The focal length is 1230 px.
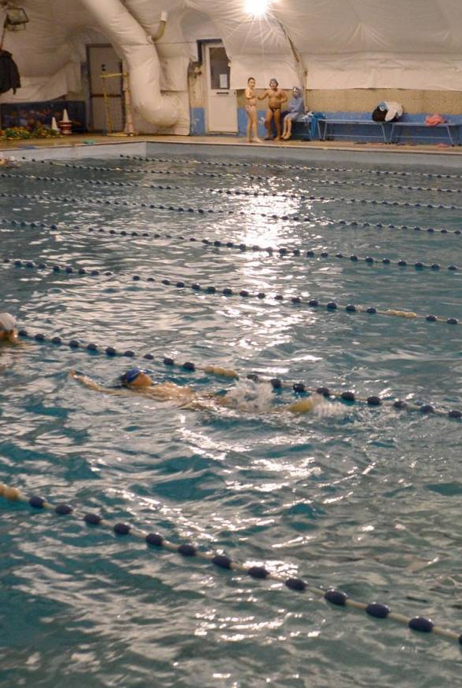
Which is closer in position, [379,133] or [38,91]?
[379,133]

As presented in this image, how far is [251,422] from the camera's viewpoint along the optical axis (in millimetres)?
6266

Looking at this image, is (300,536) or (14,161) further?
(14,161)

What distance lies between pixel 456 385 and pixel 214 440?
5.35 feet

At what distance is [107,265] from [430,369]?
4428mm

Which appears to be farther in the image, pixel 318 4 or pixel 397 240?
pixel 318 4

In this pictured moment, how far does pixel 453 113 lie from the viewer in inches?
867

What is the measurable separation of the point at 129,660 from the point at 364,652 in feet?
2.38

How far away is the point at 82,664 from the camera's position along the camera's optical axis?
3.74 meters

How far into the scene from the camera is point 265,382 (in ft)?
22.7

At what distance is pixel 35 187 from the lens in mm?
17835

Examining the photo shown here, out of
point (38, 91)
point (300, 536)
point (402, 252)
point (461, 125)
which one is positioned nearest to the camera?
point (300, 536)

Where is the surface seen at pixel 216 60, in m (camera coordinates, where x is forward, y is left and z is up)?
(26.44, 0.32, 6.07)

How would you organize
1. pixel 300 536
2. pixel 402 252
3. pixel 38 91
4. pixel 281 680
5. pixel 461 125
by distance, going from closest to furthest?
pixel 281 680 < pixel 300 536 < pixel 402 252 < pixel 461 125 < pixel 38 91

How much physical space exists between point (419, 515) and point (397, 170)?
15.2 meters

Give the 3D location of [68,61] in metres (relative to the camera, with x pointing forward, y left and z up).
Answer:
(29.76, 3.94, 6.86)

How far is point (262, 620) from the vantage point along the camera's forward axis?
13.3ft

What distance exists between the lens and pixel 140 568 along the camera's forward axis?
451 cm

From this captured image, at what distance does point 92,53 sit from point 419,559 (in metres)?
26.5

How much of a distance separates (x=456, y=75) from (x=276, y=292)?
1332 cm

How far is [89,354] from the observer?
770 centimetres

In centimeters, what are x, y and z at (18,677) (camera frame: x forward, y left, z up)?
(366, 63, -99)

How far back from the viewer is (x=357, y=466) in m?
5.56
